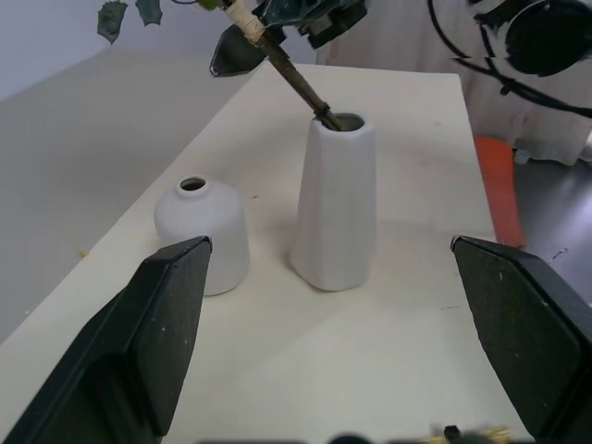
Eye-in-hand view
I'd like to know the width of the tall vase located at [334, 247]. Use a full sentence. A gripper closing on the tall vase located at [334, 247] needs an opening of about 59 millimeters.
Please report the distance between the lens and the tall vase located at [334, 247]. Use a full sentence. The tall vase located at [334, 247] is at a depth of 284 millimeters.
